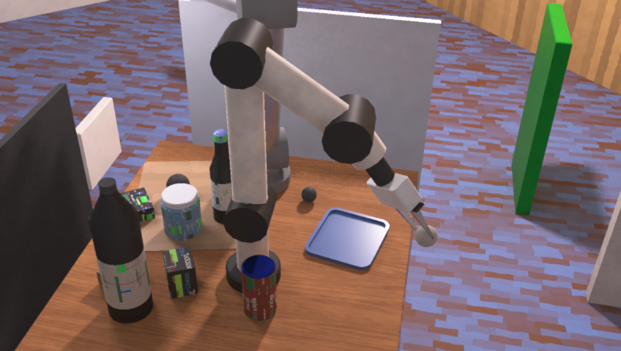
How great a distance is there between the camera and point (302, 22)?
6.248 ft

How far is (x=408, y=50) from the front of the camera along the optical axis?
1.89 meters

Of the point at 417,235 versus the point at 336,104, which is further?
the point at 417,235

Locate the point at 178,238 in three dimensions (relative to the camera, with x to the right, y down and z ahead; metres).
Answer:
(-0.294, 0.139, 1.545)

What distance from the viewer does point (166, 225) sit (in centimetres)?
153.9

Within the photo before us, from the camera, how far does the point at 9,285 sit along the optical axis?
1713 millimetres

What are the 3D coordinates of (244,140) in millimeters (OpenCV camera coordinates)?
(-118, -63, 1232)

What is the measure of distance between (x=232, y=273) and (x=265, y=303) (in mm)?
124

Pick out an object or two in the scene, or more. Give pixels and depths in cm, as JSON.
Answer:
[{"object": "ball", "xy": [309, 194], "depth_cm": 165.6}, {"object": "bottle", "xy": [120, 255], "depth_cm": 125.6}]

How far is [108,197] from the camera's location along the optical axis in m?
1.21

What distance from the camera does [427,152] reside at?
3432mm

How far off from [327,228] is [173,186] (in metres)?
0.36

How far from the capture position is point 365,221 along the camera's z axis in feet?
5.31

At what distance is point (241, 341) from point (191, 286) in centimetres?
16.5

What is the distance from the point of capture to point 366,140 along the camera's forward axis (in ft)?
3.88

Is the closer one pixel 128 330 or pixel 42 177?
pixel 128 330

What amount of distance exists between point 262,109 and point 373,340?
0.49 meters

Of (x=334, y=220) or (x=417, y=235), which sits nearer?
(x=417, y=235)
